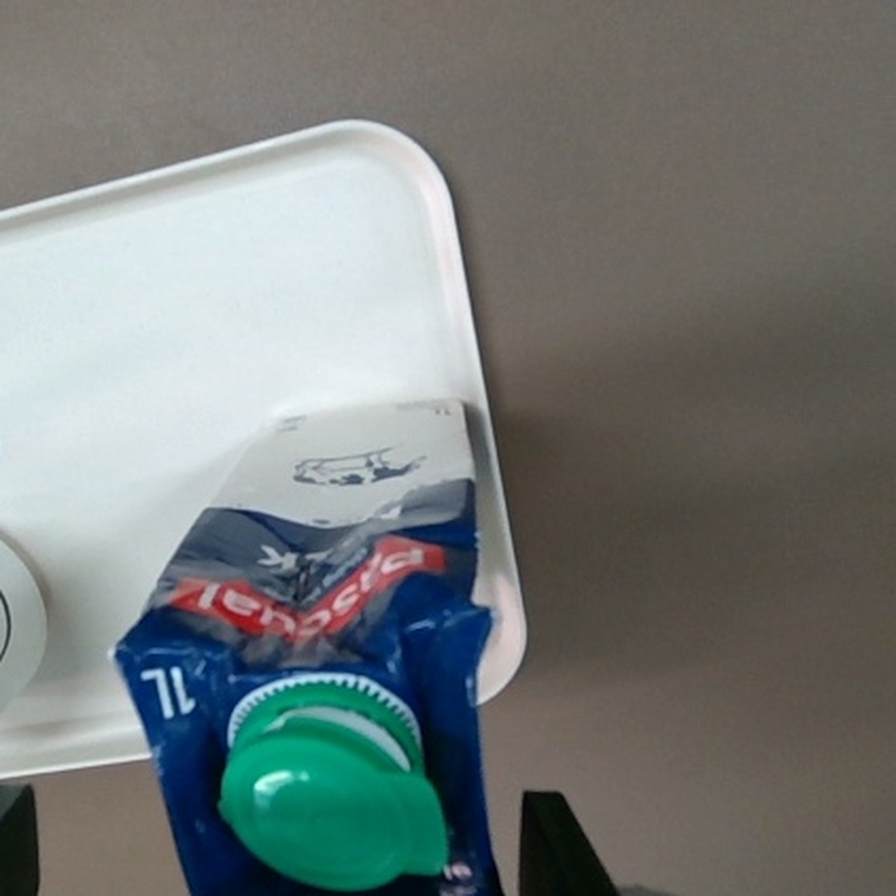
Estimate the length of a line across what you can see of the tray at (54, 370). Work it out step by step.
Actual size ~ 22.5 cm
Edges: (42, 201), (142, 755)
Size in the image = sqrt((142 - 42)**2 + (755 - 201)**2) = 563 px
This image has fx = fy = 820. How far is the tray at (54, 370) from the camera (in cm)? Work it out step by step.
Depth = focal length * actual size / size in the image = 820 * 22.5 / 563 = 32.8 cm
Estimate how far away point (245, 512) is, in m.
0.207
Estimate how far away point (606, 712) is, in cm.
33.2
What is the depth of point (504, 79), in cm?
27.1
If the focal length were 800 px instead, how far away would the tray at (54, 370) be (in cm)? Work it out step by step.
Depth = focal length * actual size / size in the image = 800 * 22.5 / 563 = 32.0 cm
